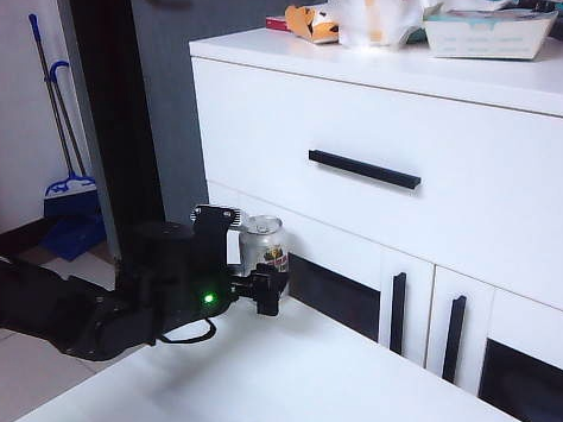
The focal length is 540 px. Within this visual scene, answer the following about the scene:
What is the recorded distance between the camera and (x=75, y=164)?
2459 millimetres

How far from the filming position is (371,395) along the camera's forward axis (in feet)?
1.941

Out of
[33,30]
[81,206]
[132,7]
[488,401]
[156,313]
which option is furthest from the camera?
[81,206]

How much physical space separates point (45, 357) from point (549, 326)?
1.655m

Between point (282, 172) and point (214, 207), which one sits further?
point (282, 172)

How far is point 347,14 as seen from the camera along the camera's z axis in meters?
0.645

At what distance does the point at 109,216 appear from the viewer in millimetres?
1937

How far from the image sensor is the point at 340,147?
64.4cm

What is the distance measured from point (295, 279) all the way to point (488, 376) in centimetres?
29.7

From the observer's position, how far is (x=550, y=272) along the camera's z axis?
1.721 ft

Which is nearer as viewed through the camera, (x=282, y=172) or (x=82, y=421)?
(x=82, y=421)

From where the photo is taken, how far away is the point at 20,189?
2.331m

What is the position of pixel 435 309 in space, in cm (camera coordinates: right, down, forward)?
(18.4, 11.8, 64.1)

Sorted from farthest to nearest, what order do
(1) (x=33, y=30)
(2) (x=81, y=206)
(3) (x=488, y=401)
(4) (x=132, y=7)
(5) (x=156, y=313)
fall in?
(2) (x=81, y=206) → (1) (x=33, y=30) → (4) (x=132, y=7) → (3) (x=488, y=401) → (5) (x=156, y=313)

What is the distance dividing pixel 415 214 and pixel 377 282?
123 mm

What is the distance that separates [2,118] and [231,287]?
190.1cm

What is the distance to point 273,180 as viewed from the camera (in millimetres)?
749

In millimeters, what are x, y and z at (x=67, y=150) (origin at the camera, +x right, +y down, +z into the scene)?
(-937, -264, 2397)

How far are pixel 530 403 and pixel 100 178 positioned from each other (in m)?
1.578

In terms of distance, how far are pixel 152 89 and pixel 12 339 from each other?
0.994 m

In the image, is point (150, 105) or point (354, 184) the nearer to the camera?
point (354, 184)

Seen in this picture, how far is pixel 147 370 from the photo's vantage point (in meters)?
0.640

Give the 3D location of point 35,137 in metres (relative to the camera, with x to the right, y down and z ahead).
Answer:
(-1.026, -0.306, 2.288)
